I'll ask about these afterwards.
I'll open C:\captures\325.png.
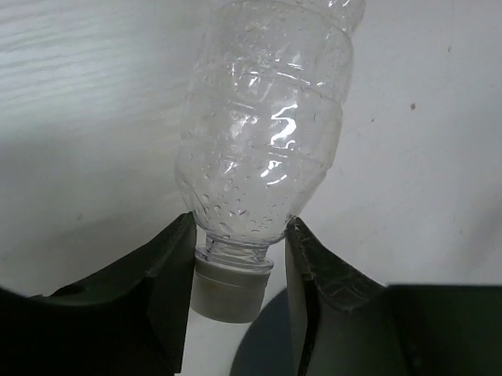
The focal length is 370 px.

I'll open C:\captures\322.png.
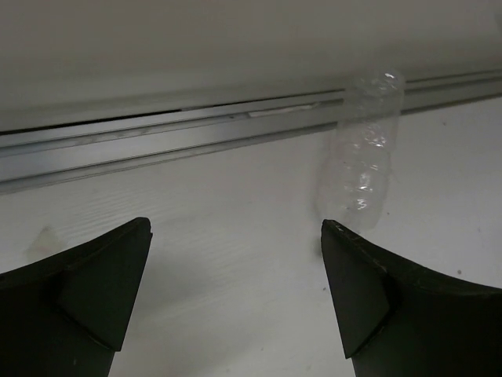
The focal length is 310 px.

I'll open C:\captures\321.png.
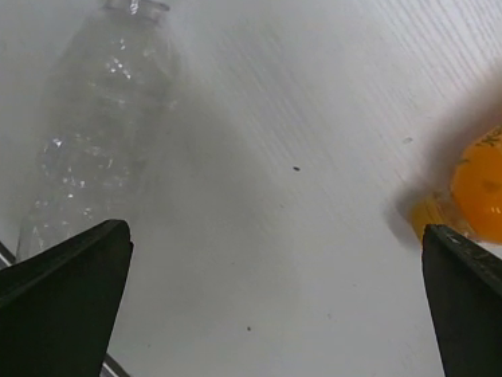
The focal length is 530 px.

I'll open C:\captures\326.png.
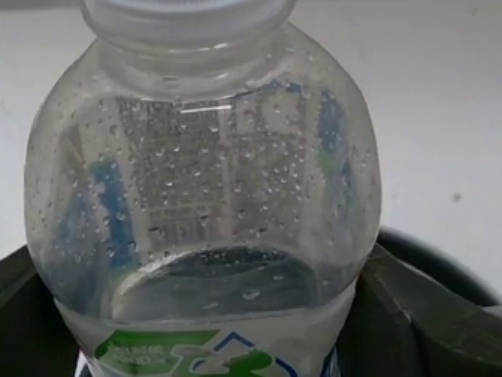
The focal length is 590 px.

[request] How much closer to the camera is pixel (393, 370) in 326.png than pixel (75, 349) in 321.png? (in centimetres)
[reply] 3.3 centimeters
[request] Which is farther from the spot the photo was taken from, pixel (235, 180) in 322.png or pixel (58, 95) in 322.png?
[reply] Pixel (235, 180) in 322.png
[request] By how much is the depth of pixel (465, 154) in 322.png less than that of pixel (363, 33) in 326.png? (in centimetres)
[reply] 12.6 centimeters
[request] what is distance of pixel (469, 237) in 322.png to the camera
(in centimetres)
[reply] 41.3 centimeters
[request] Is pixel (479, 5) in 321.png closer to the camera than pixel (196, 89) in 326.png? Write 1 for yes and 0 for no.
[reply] 0
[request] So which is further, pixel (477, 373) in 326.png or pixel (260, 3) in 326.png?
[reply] Pixel (260, 3) in 326.png
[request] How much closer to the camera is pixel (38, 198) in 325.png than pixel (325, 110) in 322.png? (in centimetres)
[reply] 19.2 centimeters
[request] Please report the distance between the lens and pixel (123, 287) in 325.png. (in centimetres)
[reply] 7.5 centimeters
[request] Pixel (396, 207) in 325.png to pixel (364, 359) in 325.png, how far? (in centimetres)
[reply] 31.6 centimeters
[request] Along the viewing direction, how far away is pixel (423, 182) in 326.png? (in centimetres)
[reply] 51.8 centimeters
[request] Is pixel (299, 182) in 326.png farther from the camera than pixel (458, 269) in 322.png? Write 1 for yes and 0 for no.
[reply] 0
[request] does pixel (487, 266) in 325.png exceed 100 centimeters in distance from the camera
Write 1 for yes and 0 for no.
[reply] 0
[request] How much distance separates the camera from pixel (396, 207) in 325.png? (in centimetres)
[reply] 33.7 centimeters
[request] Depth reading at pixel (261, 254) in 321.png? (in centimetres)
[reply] 32.8 centimeters
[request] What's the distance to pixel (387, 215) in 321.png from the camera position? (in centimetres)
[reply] 31.6 centimeters
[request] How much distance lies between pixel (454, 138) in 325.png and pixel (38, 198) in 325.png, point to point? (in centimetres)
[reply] 37.2 centimeters
